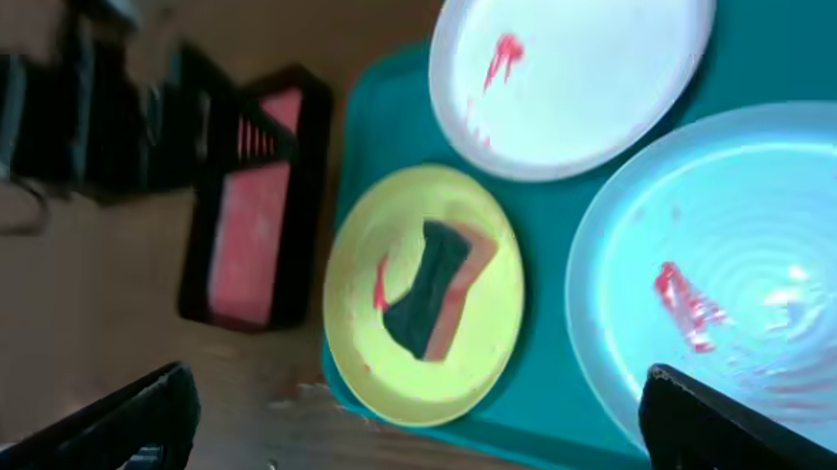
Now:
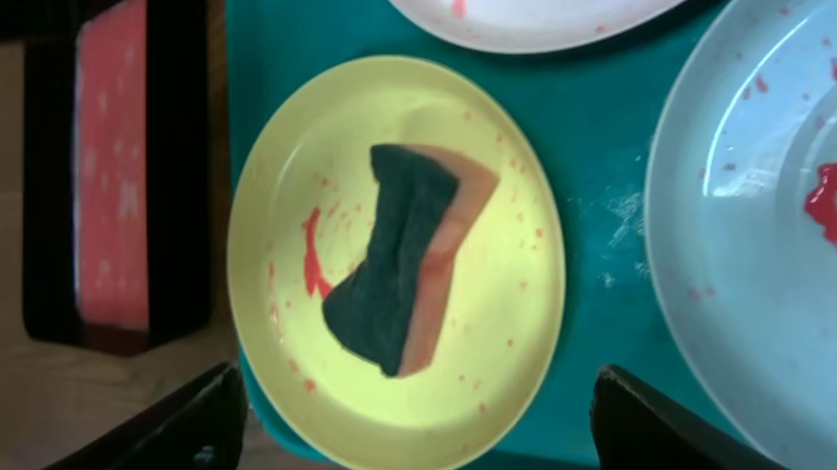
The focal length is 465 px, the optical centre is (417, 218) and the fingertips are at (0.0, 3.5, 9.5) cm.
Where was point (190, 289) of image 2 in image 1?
[296, 297]
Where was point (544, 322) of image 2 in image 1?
[512, 338]
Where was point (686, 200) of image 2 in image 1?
[594, 274]
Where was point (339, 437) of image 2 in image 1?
[380, 400]
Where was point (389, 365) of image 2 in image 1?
[418, 354]
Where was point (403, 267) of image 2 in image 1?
[434, 296]
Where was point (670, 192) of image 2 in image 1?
[583, 267]
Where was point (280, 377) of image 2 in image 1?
[349, 361]
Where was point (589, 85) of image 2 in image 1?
[553, 201]
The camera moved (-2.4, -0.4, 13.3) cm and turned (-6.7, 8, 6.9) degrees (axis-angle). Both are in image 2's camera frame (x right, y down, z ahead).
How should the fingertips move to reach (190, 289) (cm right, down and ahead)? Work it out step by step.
Same point in image 1: (296, 297)
Lens distortion: small
With the camera's turn undone = (296, 297) rotated by (6.7, -8, -6.9) degrees = (234, 263)
Parallax in x = 234 − 190 = 44 px
Pixels from centre = 234 − 417 = -183 px
Depth = (focal length × move right − pixels from centre × move ahead) ÷ parallax = (465 × (-2.4) − (-183) × 13.3) ÷ 44 = (-1116 − (-2433.9)) ÷ 44 = 1317.9 ÷ 44 = 30.0 cm
Right of the camera = (x − centre x) × depth ÷ focal length = (190 − 417) × 30.0 ÷ 465 = -14.6 cm
Down from the camera = (y − centre y) × depth ÷ focal length = (289 − 218) × 30.0 ÷ 465 = 4.6 cm
Offset = (right, down, depth) − fingertips = (-14.6, 4.6, 30.0) − (0.0, 3.5, 9.5) = (-14.6, 1.1, 20.5) cm
Between the fingers? no
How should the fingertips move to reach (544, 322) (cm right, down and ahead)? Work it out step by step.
Same point in image 1: (512, 338)
Lens distortion: small
With the camera's turn undone = (512, 338) rotated by (6.7, -8, -6.9) degrees = (454, 272)
Parallax in x = 454 − 544 = -90 px
Pixels from centre = 454 − 417 = 37 px
Depth = (focal length × move right − pixels from centre × move ahead) ÷ parallax = (465 × (-2.4) − 37 × 13.3) ÷ (-90) = (-1116 − 492.1) ÷ (-90) = -1608.1 ÷ (-90) = 17.9 cm
Right of the camera = (x − centre x) × depth ÷ focal length = (544 − 417) × 17.9 ÷ 465 = 4.9 cm
Down from the camera = (y − centre y) × depth ÷ focal length = (322 − 218) × 17.9 ÷ 465 = 4.0 cm
Offset = (right, down, depth) − fingertips = (4.9, 4.0, 17.9) − (0.0, 3.5, 9.5) = (4.9, 0.5, 8.4) cm
Between the fingers? no
